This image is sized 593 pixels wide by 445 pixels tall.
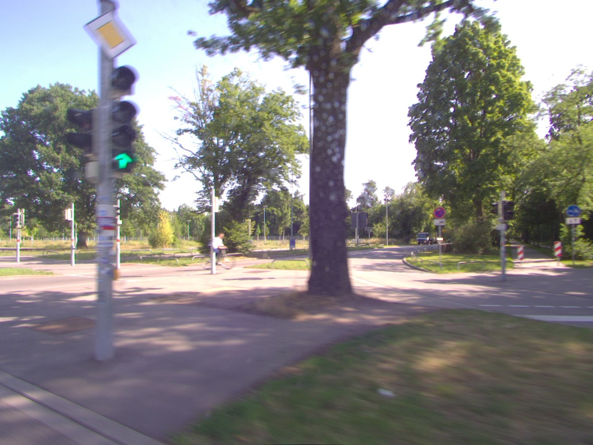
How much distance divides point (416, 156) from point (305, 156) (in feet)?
44.2

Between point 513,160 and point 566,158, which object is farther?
point 513,160

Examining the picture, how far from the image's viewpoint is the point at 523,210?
58298mm

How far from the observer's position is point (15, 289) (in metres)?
11.1

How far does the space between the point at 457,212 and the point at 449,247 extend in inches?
337

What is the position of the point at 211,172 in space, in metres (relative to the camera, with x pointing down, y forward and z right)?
(-3.74, 28.36, -6.57)

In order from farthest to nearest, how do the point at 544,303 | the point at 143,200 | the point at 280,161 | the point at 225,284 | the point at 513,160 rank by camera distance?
1. the point at 143,200
2. the point at 513,160
3. the point at 280,161
4. the point at 225,284
5. the point at 544,303

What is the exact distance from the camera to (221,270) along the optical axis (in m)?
16.6

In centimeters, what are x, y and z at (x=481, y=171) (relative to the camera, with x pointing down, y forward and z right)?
(-397, 2955, 1508)

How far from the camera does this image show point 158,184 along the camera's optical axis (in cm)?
4928

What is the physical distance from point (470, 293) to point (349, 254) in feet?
16.7

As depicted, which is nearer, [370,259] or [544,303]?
[544,303]

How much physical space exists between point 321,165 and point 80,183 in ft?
167

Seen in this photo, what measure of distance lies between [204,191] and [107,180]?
30.3m

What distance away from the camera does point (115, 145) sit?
4.26 metres

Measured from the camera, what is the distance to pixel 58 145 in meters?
41.2

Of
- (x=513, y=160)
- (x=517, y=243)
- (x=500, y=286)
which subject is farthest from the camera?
(x=513, y=160)

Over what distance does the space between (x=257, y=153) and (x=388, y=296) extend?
20.1 meters

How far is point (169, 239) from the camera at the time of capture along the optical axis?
47.7m

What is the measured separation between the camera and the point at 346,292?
767cm

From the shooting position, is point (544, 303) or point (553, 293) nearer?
point (544, 303)

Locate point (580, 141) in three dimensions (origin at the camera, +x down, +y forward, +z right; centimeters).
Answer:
(-476, 2220, 1750)

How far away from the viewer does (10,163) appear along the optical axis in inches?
1587
